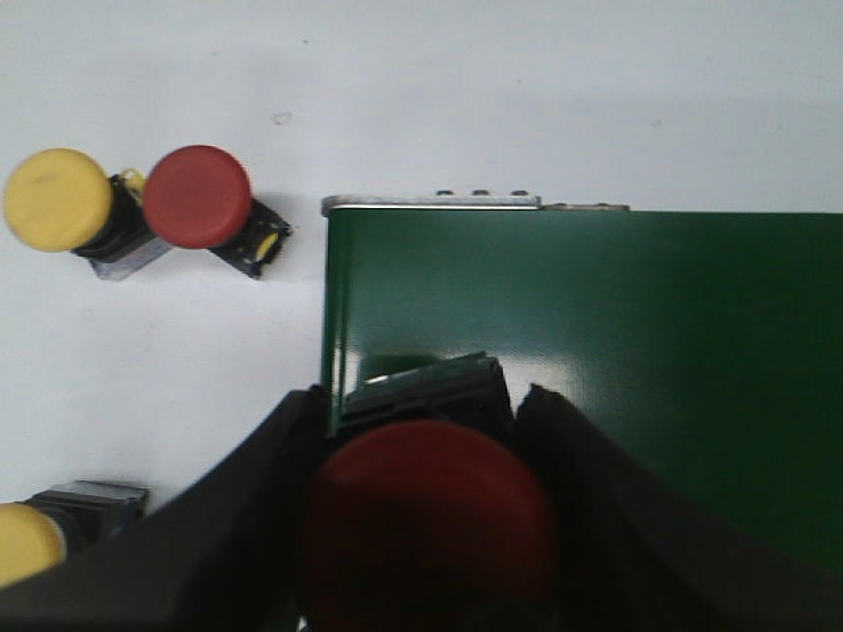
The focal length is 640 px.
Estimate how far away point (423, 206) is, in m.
0.235
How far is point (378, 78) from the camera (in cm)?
31.7
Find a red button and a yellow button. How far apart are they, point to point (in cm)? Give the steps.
Red button: pixel (428, 528), depth ≈ 9.2 cm
Yellow button: pixel (57, 200), depth ≈ 23.2 cm
Difference in the image plane ≈ 14.6 cm
Depth difference = 23.2 − 9.2 = 14.0 cm
Straight-line distance = √(difference in the image plane² + depth difference²) = √(14.6² + 14.0²) = 20.2 cm
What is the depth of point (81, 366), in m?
0.294
